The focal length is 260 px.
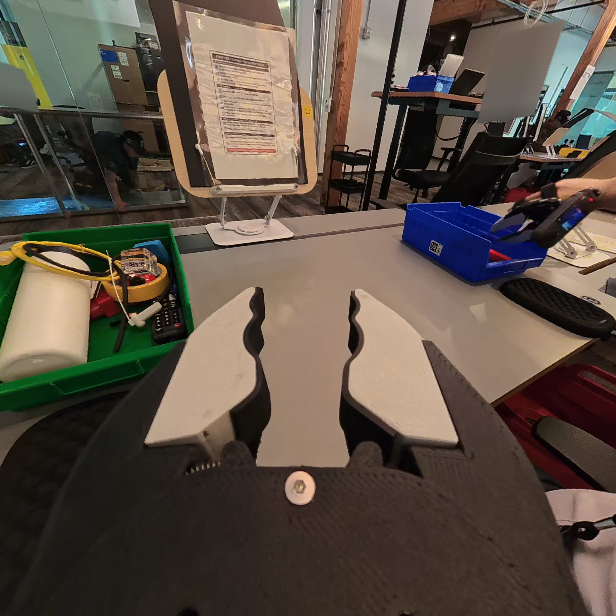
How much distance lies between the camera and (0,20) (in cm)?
332.3

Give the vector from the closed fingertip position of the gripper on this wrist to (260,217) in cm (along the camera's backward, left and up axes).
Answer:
(-285.6, 54.5, 104.4)

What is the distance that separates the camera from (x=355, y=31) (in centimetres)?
248.3

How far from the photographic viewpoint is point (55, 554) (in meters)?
0.044

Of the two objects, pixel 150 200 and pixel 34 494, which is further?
pixel 150 200

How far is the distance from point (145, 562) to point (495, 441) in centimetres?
7.4

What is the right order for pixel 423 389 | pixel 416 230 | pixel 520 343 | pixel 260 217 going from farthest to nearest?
pixel 260 217 > pixel 416 230 > pixel 520 343 > pixel 423 389

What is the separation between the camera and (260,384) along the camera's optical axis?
0.075 meters

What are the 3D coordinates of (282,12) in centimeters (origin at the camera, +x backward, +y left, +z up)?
(-336.1, 32.8, 383.7)

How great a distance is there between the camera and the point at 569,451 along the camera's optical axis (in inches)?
16.01

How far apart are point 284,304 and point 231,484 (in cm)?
43.8

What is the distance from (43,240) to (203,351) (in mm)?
535

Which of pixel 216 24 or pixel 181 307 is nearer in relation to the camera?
pixel 181 307

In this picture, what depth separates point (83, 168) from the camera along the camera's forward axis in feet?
9.974

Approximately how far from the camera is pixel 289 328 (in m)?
0.431

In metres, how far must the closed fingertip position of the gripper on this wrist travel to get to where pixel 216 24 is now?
0.675

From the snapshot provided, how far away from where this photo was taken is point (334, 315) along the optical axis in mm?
469

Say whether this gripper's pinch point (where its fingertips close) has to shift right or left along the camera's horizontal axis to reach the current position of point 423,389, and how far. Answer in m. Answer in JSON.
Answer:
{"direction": "right", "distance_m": 0.035}

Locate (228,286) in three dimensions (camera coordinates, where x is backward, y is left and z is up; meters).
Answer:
(-0.517, 0.159, 0.043)

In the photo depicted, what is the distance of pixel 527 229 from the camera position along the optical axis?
0.586 meters

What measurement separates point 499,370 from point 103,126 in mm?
4298

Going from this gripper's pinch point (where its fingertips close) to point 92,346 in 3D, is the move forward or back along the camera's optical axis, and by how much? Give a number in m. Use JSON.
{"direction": "forward", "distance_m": 0.221}

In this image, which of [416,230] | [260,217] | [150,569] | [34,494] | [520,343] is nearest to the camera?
[150,569]

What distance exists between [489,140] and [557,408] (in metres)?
1.159

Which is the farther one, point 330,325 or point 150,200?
point 150,200

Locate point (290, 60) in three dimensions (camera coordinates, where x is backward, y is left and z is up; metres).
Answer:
(-0.577, 0.039, 0.552)

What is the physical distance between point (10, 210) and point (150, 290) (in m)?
3.571
